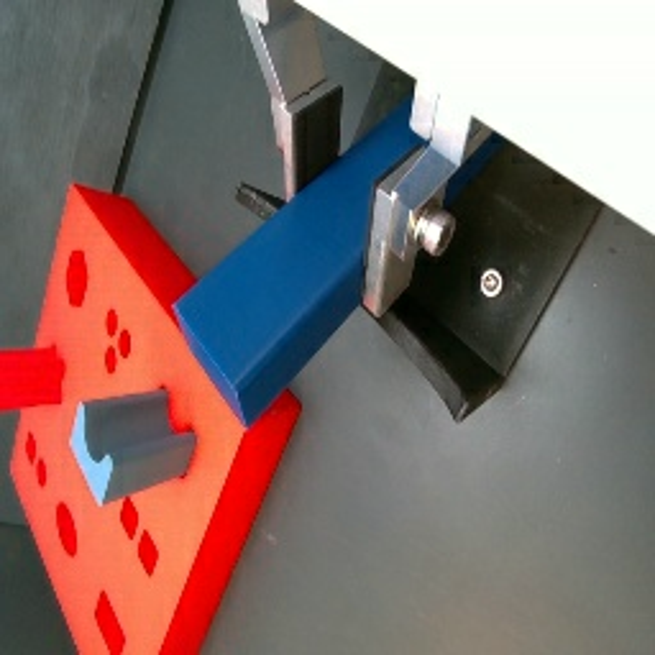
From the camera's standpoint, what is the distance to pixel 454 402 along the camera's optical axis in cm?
13.2

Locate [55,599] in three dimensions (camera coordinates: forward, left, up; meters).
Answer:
(0.428, 0.286, -0.218)

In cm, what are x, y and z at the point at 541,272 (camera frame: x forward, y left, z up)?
(17.4, -9.7, 1.9)

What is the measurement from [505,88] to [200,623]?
1.026 feet

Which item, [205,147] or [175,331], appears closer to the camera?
[175,331]

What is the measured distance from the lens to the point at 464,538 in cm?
20.0

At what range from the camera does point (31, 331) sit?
39.0 centimetres

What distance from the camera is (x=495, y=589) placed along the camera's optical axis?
0.631 feet

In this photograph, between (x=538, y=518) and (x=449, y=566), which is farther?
(x=449, y=566)

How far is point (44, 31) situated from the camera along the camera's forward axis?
0.31m

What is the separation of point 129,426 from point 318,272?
154mm

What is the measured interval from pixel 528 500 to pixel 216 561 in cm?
18.9

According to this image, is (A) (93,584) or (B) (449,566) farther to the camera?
(A) (93,584)

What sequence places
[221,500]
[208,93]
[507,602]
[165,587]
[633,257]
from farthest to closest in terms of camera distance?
[208,93], [165,587], [221,500], [507,602], [633,257]

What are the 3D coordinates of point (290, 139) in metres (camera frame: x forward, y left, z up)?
(0.138, 0.010, 0.050)

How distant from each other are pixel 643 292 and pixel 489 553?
110 millimetres

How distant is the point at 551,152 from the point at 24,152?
40.6 centimetres

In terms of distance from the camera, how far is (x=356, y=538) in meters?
0.23

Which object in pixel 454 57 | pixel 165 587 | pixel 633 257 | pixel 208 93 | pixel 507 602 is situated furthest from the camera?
pixel 208 93

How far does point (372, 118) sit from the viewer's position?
21.9 cm

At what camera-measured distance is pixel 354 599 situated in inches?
9.24

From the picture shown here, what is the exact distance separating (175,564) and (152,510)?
0.102 feet

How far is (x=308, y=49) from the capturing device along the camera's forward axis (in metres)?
0.13
